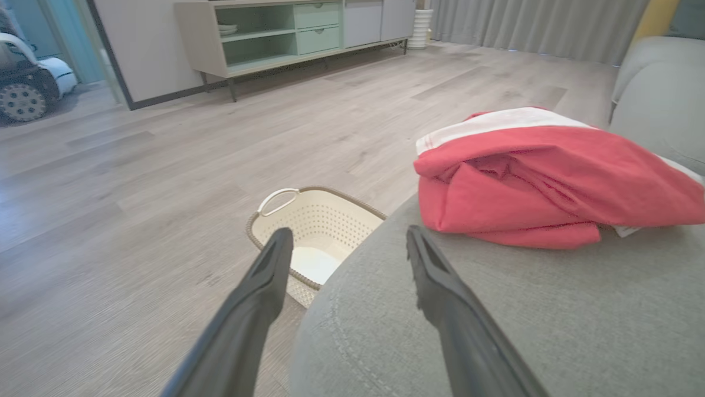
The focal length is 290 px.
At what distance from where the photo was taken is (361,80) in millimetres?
2091

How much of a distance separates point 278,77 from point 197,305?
1942 millimetres

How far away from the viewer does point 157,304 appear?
1.999ft

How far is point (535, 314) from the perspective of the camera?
0.198m

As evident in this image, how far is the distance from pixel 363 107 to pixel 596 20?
2722 mm

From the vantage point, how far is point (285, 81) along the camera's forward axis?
6.772 ft

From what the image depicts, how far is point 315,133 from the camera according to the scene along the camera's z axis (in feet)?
4.407

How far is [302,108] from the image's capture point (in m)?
1.606

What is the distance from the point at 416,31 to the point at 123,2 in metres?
2.499

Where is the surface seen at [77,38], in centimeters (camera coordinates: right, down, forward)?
(-205.1, -119.8, 205.2)

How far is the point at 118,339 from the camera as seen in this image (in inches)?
21.29

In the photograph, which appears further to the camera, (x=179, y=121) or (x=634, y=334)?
(x=179, y=121)

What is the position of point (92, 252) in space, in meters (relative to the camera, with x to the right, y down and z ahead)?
(-0.691, 0.143, 0.729)

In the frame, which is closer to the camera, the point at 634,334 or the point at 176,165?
the point at 634,334

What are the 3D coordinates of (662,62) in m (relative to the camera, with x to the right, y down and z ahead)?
(1.208, -0.531, 1.087)

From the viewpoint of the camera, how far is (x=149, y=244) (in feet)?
2.478

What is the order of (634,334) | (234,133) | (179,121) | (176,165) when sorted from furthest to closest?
(179,121)
(234,133)
(176,165)
(634,334)

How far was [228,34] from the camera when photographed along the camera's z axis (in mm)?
1682

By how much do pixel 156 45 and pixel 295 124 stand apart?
962 mm

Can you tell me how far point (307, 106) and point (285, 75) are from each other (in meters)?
0.741

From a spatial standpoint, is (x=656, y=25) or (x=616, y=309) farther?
(x=656, y=25)

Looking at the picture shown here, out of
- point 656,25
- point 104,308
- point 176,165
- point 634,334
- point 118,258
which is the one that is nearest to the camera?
point 634,334

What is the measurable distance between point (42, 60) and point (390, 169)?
2670 millimetres
